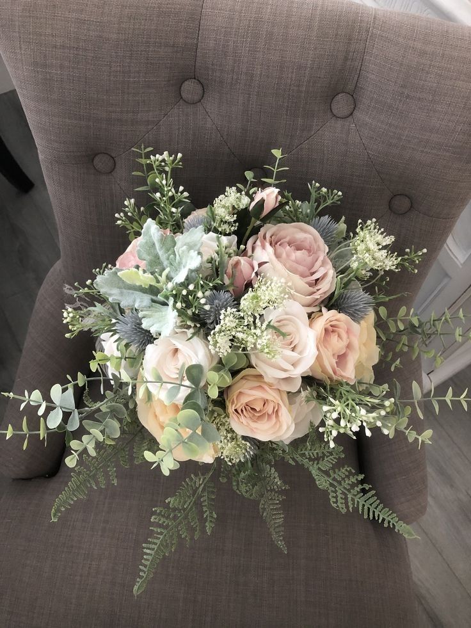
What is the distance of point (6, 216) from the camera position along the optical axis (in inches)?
56.9

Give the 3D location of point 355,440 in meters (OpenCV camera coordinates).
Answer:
(0.22, 0.23, 0.87)

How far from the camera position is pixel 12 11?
56 centimetres

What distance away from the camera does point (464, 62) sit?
55 centimetres

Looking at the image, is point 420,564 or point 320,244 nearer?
point 320,244

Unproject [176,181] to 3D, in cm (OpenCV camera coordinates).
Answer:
(-8, -18, 67)

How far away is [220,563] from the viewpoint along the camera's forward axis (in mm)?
750

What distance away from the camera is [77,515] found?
2.51 feet

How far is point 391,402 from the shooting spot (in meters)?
0.48

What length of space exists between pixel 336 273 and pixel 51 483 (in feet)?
1.95

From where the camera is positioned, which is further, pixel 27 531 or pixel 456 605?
pixel 456 605

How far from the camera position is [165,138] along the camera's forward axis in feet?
2.08

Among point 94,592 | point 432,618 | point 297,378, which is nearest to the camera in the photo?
point 297,378

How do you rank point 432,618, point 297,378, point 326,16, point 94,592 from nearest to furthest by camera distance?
1. point 297,378
2. point 326,16
3. point 94,592
4. point 432,618

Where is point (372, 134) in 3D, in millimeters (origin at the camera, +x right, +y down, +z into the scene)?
(172, -227, 607)

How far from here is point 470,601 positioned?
1.14 meters

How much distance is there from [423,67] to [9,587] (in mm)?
909

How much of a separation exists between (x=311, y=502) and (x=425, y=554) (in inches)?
23.1

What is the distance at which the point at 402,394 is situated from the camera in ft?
2.59

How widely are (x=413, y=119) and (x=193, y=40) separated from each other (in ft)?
0.93

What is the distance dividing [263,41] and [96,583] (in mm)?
788

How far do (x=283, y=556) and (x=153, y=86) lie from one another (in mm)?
707

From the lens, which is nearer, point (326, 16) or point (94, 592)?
point (326, 16)
